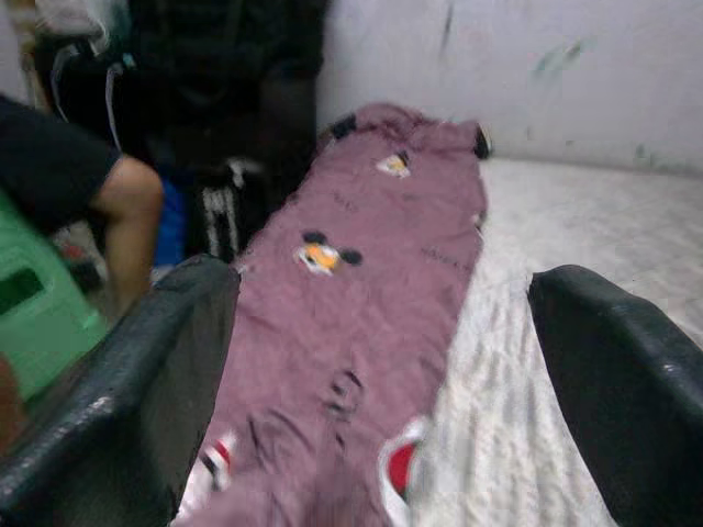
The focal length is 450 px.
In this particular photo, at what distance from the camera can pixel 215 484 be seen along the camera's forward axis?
390 millimetres

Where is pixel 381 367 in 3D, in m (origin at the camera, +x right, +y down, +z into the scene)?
(0.037, 0.133, 0.553)

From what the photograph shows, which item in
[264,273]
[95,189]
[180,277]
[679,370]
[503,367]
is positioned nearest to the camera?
[679,370]

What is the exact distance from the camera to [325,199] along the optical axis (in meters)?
1.008

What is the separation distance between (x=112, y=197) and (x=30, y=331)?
0.316 meters

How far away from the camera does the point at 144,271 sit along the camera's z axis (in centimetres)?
108.0

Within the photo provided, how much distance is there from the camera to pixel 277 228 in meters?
0.904

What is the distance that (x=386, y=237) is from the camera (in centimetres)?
87.3

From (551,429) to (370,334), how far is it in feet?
0.808

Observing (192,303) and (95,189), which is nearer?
(192,303)

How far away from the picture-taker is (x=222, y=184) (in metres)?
1.275

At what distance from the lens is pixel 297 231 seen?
0.891 metres

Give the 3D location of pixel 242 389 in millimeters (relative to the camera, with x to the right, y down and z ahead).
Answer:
(-133, 158, 547)

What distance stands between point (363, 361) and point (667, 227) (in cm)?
81.3

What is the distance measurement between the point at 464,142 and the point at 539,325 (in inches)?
48.48

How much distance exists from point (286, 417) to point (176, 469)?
35.8cm

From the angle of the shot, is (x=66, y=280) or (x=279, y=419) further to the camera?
(x=66, y=280)

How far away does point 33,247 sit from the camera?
913 mm

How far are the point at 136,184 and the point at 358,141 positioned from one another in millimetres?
608

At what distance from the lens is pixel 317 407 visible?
19.68 inches

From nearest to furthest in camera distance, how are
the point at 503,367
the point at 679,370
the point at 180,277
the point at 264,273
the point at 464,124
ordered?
the point at 679,370 < the point at 180,277 < the point at 503,367 < the point at 264,273 < the point at 464,124

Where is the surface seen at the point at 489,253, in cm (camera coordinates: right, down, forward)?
(26.7, -1.3, 87.2)

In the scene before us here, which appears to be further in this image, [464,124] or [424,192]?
[464,124]
